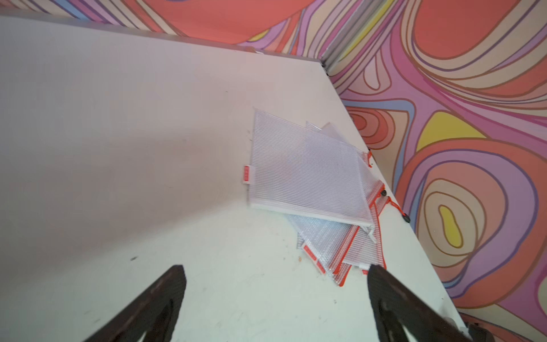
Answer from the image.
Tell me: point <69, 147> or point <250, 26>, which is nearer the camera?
Point <69, 147>.
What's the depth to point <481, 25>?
35.1 centimeters.
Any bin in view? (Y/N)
N.
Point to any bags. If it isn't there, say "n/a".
<307, 171>
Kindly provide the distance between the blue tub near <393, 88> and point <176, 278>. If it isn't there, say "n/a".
n/a
